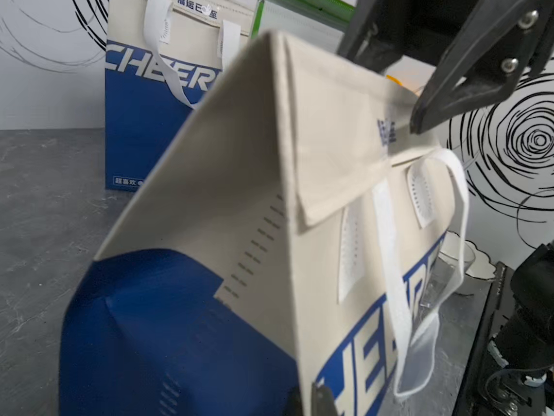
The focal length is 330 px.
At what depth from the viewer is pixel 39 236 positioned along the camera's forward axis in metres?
0.38

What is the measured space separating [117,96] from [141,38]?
7.2cm

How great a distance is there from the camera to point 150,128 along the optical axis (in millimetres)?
461

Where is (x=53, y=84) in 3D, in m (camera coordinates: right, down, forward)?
(-0.385, -0.201, 0.613)

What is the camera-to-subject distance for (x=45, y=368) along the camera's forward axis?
267 mm

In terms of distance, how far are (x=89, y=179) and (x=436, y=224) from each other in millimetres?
482

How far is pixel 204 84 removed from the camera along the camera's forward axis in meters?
0.45

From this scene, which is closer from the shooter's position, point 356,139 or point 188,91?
point 356,139

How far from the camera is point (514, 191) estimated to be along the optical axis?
2.012ft

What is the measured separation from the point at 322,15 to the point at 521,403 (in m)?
0.44

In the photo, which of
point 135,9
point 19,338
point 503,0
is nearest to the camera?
point 503,0

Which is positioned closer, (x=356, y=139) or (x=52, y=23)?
(x=356, y=139)

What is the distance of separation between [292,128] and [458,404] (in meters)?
0.39

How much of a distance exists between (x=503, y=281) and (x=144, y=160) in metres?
0.65

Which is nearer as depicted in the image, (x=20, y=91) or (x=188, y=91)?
(x=188, y=91)

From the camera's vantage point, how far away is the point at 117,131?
452mm

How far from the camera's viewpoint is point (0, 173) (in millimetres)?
455

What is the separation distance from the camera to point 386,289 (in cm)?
13.0

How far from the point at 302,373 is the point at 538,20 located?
0.551 ft

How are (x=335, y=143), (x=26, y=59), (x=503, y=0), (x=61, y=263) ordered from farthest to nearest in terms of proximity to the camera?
(x=26, y=59) > (x=61, y=263) > (x=503, y=0) > (x=335, y=143)

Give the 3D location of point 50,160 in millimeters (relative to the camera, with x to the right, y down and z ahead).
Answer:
(-328, -64, 513)

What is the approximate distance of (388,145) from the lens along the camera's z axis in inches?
4.88

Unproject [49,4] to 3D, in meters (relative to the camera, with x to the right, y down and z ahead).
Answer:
(-0.358, -0.303, 0.563)
